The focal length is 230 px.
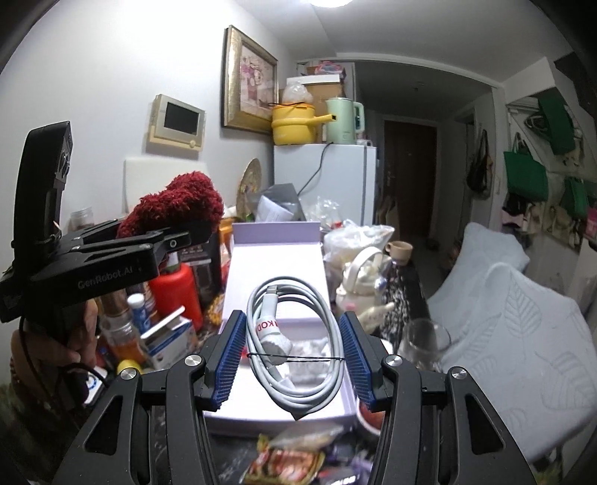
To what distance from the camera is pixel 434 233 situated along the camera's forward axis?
333.4cm

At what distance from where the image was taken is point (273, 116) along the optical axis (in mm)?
1021

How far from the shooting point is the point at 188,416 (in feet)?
0.156

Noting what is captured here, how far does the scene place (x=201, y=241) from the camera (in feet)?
0.536

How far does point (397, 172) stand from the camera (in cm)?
334.5

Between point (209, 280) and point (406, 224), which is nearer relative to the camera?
point (209, 280)

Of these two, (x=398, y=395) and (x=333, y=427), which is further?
(x=333, y=427)

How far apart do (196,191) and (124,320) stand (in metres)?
0.338

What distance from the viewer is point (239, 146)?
3.096 feet

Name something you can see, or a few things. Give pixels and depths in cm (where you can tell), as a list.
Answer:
- coiled white cable [299,328]
- white fridge [328,179]: 106.0 cm
- white teapot [362,284]: 41.8 cm
- grey-cushioned sofa [522,317]
- open lilac box [276,261]: 55.1 cm
- glass [425,336]

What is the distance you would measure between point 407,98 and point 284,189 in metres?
2.585

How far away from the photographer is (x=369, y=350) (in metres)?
0.082

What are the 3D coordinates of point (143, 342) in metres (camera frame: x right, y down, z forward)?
(-0.258, 0.151, 0.313)

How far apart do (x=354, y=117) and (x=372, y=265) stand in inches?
35.41

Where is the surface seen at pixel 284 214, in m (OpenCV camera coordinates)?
(-0.027, -0.120, 0.683)

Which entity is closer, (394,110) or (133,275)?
(133,275)

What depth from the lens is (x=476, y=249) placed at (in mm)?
697

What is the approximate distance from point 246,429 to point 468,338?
50.4 cm
